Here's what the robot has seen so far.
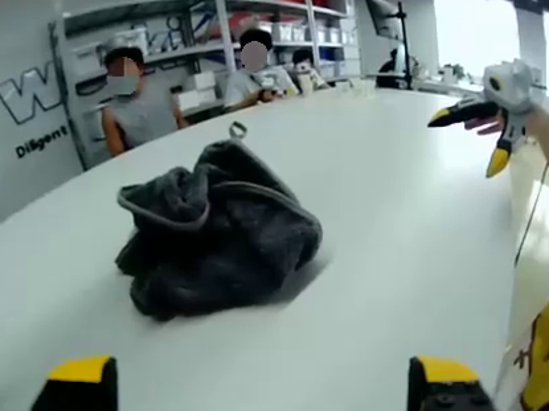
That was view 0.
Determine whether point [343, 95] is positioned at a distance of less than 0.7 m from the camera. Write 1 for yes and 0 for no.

0

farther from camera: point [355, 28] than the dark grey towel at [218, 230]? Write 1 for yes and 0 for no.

1

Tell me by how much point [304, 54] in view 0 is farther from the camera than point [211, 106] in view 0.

~0.96 m.

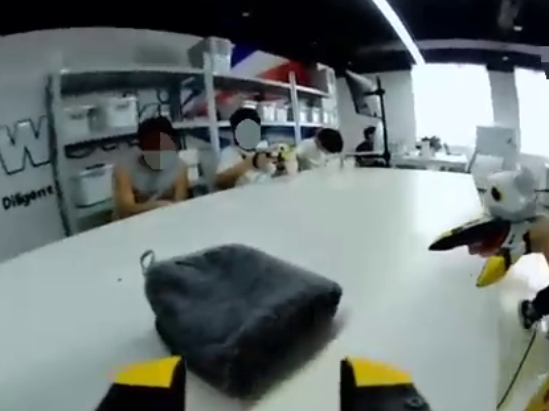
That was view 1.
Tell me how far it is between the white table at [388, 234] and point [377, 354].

~0.41 m.

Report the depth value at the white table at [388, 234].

~0.61 m.

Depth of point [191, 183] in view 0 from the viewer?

~0.29 m.

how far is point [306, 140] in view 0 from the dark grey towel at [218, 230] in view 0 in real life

~0.51 m.

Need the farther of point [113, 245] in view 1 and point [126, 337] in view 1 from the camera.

Point [113, 245] in view 1.

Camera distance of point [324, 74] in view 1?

~5.31 m.

